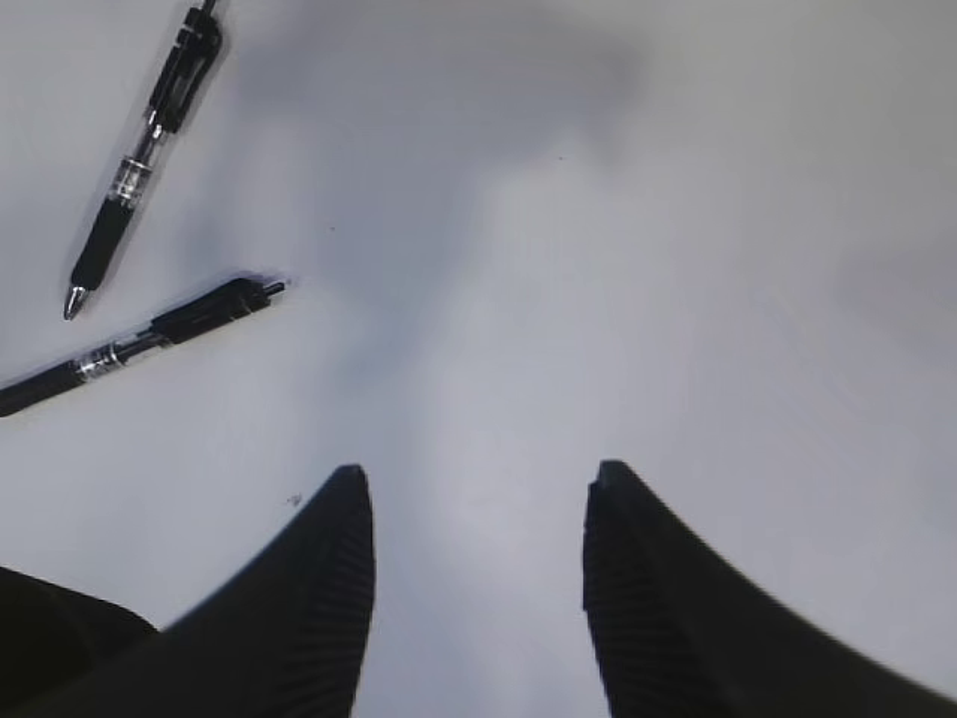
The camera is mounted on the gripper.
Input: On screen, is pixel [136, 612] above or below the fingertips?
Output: below
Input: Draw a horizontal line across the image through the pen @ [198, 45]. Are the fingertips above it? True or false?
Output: false
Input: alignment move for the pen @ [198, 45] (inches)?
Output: left by 4.2 inches, up by 2.1 inches
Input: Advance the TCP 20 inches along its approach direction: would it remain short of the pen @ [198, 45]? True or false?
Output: false
